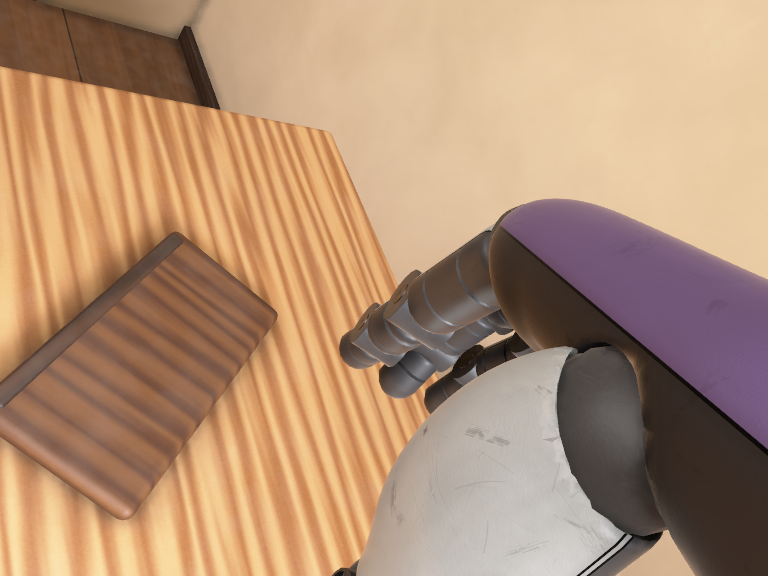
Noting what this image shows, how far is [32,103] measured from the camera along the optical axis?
58.4cm

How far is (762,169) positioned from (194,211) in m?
0.739

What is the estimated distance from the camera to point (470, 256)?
0.232 metres

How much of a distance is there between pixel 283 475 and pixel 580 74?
0.823 m

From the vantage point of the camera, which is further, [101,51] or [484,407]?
[101,51]

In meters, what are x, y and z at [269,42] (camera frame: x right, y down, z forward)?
(-0.311, -0.668, 1.685)

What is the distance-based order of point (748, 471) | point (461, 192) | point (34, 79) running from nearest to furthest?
point (748, 471) → point (34, 79) → point (461, 192)

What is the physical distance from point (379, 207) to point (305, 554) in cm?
96.2

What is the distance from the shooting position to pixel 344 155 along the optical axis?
4.812ft

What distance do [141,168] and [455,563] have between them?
0.583 meters

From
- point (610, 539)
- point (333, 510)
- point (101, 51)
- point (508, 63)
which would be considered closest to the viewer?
point (610, 539)

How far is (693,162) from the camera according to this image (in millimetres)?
901

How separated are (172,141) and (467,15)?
0.751 m

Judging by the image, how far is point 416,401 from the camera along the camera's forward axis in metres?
0.681

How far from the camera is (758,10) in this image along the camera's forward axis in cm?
83.7

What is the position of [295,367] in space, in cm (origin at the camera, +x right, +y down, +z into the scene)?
(-8.6, 7.8, 60.5)

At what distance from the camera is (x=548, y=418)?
0.124 meters

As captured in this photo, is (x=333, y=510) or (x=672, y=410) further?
(x=333, y=510)

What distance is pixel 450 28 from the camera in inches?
48.23

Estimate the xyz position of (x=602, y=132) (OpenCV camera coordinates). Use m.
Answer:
(0.353, -0.251, 1.001)

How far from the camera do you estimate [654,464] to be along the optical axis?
109 millimetres

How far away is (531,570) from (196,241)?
0.545 meters

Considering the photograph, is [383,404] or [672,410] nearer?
[672,410]
